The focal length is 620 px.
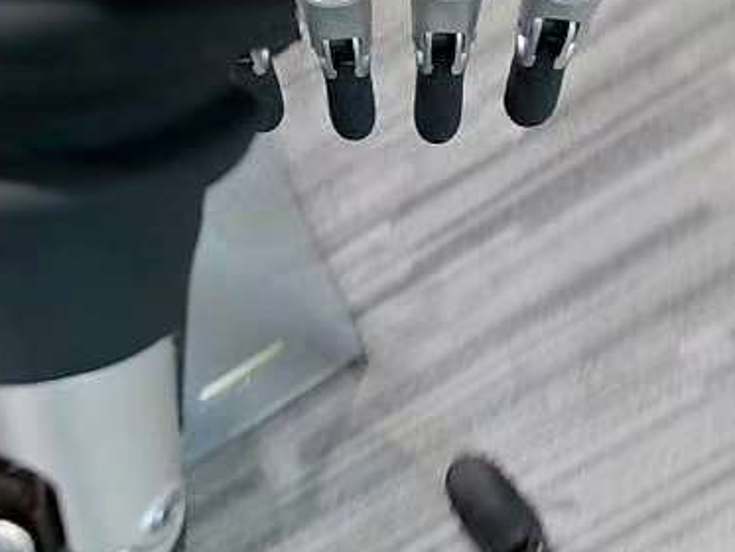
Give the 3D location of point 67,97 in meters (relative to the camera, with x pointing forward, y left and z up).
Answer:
(0.061, 0.029, 0.017)

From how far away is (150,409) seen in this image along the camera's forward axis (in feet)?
0.299

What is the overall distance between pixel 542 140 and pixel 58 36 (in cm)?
75.4

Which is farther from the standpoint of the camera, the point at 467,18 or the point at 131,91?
the point at 467,18

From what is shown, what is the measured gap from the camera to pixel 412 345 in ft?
2.313

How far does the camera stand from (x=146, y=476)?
97 mm

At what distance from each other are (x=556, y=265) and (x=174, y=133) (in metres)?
0.658

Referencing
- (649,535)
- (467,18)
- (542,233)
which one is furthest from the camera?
(542,233)

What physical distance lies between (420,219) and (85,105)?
0.712m

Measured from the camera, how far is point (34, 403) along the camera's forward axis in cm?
7.9

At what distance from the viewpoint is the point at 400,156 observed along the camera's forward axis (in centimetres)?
81.6

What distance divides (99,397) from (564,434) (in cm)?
60.0

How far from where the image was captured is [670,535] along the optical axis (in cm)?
55.6

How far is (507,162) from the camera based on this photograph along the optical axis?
75.8cm

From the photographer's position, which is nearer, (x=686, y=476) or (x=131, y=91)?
(x=131, y=91)

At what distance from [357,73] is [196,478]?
2.161 feet

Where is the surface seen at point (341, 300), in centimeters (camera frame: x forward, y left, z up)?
(74.9, 3.1, -3.0)

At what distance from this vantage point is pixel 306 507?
2.202 ft

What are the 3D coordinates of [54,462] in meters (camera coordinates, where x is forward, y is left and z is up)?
(0.085, 0.042, -0.025)

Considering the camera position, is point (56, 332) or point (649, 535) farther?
point (649, 535)

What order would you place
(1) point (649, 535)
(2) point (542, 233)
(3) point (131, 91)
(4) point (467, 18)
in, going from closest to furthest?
1. (3) point (131, 91)
2. (4) point (467, 18)
3. (1) point (649, 535)
4. (2) point (542, 233)

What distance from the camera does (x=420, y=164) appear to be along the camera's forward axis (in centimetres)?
80.1

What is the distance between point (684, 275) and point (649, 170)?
13.0 centimetres
